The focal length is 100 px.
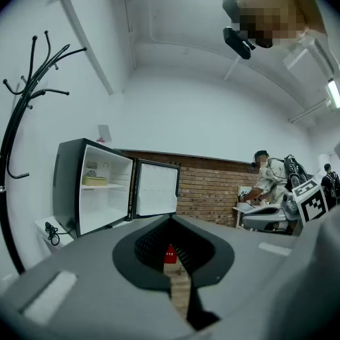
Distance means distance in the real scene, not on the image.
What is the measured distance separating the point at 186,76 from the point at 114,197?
2.07 meters

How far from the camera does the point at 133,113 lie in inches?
48.22

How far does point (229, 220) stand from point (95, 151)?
1793mm

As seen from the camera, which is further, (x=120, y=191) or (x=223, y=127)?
(x=223, y=127)

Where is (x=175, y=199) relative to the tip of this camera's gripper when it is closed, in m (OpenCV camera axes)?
(0.043, 0.210, 0.754)

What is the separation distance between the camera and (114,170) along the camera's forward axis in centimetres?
73.1

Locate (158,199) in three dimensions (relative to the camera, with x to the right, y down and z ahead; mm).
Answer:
(-89, 241, 792)

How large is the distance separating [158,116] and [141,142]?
1.407 feet

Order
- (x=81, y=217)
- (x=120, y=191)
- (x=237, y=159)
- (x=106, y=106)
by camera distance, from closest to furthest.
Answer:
(x=81, y=217) < (x=120, y=191) < (x=106, y=106) < (x=237, y=159)

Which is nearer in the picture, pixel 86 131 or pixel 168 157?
pixel 86 131

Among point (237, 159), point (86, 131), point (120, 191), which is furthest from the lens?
point (237, 159)

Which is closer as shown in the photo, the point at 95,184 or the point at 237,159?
the point at 95,184

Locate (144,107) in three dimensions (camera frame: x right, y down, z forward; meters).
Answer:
(-0.368, -0.884, 1.245)

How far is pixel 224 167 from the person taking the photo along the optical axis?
1381mm

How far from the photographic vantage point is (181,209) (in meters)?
1.29

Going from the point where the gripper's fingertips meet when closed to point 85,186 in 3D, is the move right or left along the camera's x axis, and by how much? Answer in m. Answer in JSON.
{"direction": "left", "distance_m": 0.418}

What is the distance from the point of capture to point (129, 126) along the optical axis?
3.966 feet

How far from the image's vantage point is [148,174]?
753 mm

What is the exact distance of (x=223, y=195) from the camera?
1.34 meters

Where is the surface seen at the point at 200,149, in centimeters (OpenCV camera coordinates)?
(38.6, -25.9, 123.4)

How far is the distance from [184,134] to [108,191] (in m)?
1.06

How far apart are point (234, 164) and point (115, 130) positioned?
178.5 cm

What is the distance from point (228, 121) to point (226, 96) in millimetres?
543

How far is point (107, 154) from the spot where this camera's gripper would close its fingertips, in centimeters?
56.8

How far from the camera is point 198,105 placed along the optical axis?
1.29 metres

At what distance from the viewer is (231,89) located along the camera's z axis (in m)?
1.36

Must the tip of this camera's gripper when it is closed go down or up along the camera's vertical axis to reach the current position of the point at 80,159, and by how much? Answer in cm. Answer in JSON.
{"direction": "up", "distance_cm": 9.4}
